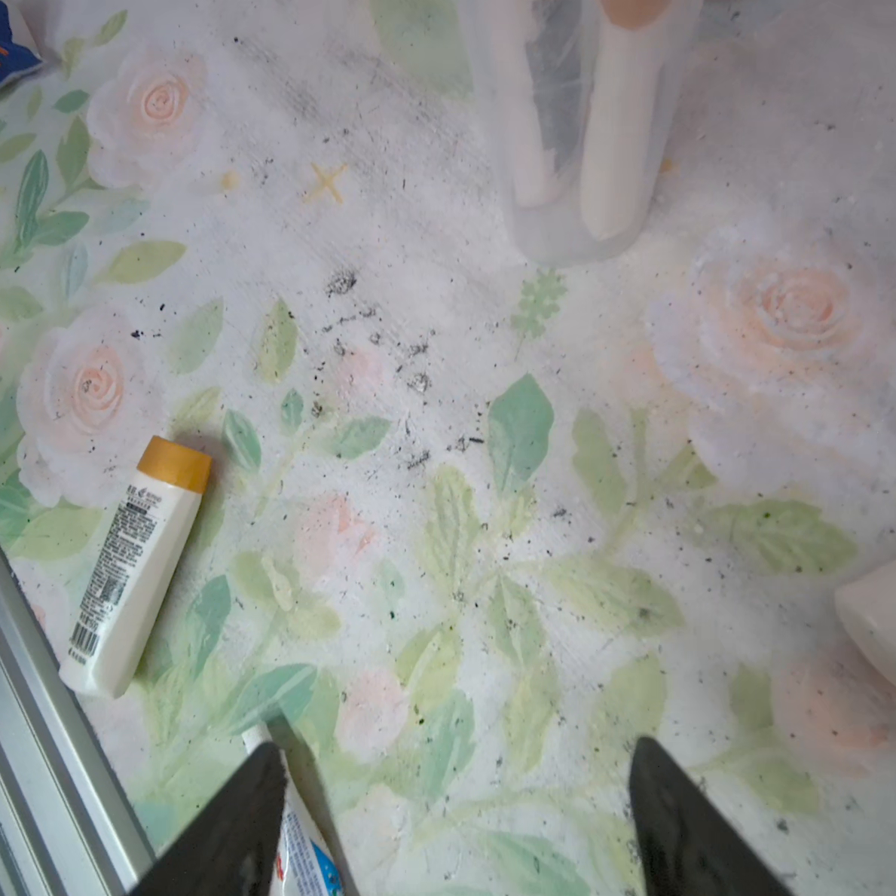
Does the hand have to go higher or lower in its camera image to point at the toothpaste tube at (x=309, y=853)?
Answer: Down
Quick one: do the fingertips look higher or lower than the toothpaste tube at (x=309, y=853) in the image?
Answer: Higher
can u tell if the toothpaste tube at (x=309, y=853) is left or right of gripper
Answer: Left
